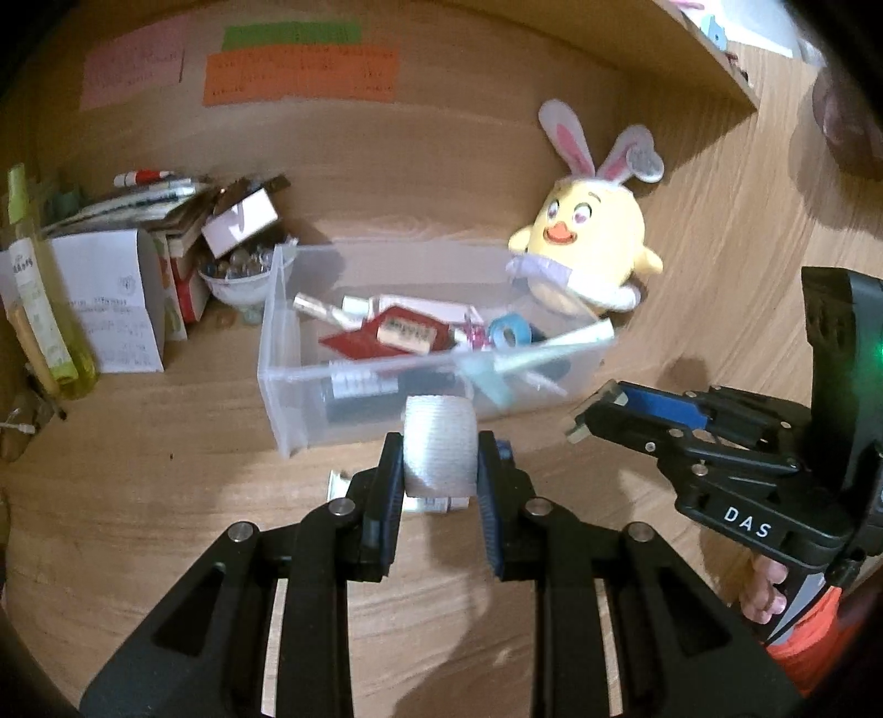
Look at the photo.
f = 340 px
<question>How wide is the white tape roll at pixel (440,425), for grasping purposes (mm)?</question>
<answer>The white tape roll at pixel (440,425): about 24 mm.</answer>
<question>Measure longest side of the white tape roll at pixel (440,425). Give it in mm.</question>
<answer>Best guess, 37 mm.</answer>
